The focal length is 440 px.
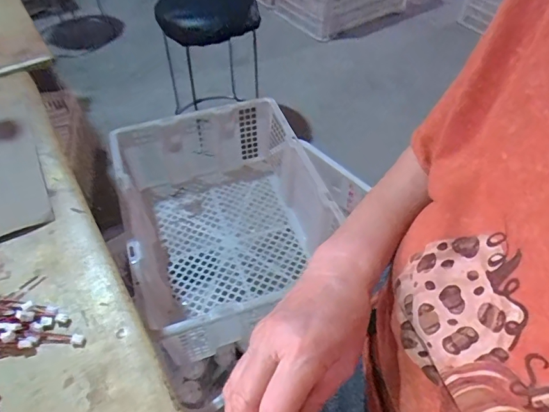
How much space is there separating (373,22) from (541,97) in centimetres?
210.7

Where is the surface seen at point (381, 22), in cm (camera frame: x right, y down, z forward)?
(52.6, -90.3, 215.9)

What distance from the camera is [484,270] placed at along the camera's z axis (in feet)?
0.865

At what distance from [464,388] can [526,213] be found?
111 mm

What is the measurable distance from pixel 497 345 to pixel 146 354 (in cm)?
23.5

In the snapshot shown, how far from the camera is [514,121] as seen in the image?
254 millimetres

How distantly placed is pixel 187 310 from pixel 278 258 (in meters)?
0.198

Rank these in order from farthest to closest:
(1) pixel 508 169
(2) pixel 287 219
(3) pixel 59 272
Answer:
(2) pixel 287 219 → (3) pixel 59 272 → (1) pixel 508 169

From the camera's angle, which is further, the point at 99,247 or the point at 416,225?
the point at 99,247

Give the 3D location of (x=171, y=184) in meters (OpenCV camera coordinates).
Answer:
(-0.228, -0.048, 0.977)

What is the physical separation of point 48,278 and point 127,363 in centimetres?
10.8

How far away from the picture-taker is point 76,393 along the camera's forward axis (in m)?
0.305

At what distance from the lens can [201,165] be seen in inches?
38.93

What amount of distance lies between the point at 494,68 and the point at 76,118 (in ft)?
5.356

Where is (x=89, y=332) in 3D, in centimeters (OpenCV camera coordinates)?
(-14.0, 9.6, 33.4)

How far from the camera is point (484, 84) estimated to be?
11.26 inches

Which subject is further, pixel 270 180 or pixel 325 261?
pixel 270 180

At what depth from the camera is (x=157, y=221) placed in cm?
92.8

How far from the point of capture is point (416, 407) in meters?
0.301

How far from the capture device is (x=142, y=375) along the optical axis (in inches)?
12.29

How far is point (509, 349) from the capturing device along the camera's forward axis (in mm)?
238

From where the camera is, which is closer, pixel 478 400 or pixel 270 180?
pixel 478 400

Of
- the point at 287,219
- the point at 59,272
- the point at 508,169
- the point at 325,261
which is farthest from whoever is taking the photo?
the point at 287,219
